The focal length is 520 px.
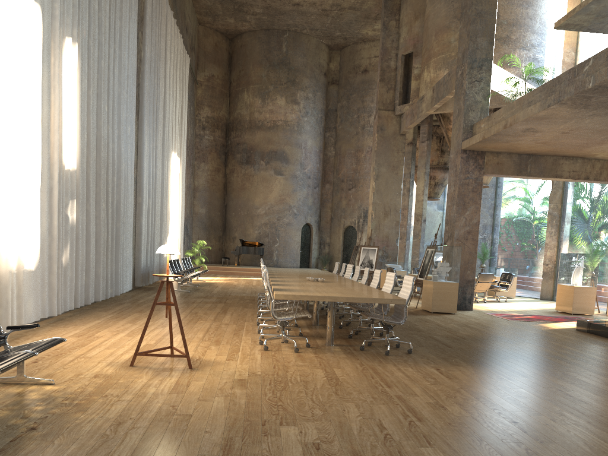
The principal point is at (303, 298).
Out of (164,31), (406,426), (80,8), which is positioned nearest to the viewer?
(406,426)

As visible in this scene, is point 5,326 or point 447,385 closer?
point 447,385

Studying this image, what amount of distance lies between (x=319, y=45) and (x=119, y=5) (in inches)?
656

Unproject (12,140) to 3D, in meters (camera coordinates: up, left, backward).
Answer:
(1.93, 3.57, -6.38)

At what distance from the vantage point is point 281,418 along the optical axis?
4008 mm

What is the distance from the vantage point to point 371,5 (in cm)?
2174

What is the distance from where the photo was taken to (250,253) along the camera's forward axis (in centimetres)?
2415

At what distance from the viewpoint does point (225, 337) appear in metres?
7.42

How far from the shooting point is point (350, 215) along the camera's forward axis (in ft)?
86.8

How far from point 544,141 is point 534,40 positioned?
5896 millimetres

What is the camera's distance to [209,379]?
5085 mm

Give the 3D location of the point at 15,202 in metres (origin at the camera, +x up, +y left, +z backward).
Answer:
(1.24, 3.71, -6.72)

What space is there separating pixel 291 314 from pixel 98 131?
5.89 metres

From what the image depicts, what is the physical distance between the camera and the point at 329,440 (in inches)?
142

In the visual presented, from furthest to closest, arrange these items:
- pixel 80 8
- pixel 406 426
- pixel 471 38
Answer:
pixel 471 38 → pixel 80 8 → pixel 406 426

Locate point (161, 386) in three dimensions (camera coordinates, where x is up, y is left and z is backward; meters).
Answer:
(-0.80, 1.30, -4.75)

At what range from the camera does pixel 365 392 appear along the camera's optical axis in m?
4.90

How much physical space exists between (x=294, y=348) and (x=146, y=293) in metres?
7.70

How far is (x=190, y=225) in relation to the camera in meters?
24.6

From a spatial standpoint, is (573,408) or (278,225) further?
(278,225)

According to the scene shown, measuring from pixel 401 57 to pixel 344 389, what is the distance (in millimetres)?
17020

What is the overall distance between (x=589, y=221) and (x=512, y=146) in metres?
24.5

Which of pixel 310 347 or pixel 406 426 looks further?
pixel 310 347
